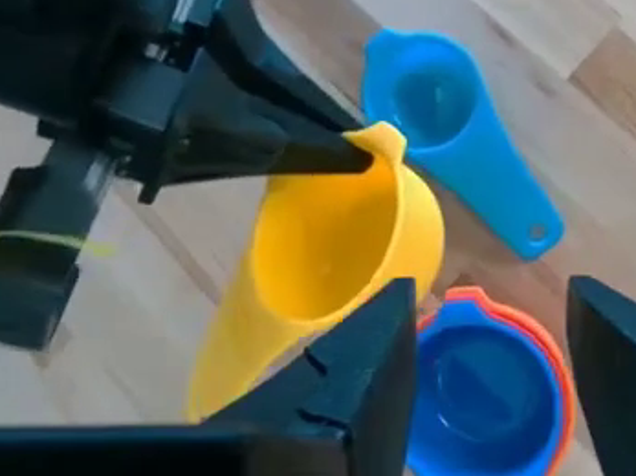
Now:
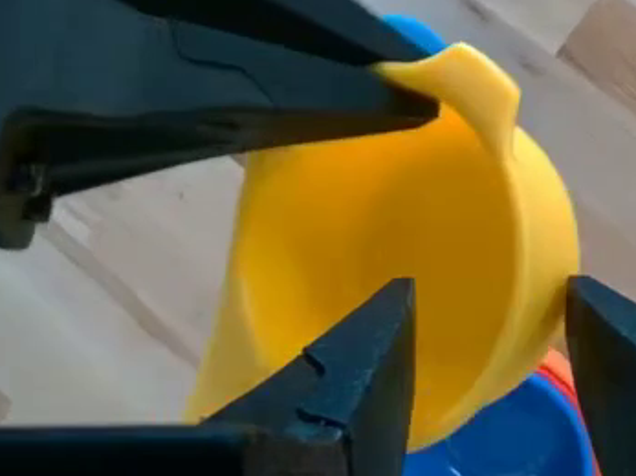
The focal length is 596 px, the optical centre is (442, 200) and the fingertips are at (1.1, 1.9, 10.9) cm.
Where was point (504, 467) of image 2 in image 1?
[489, 417]
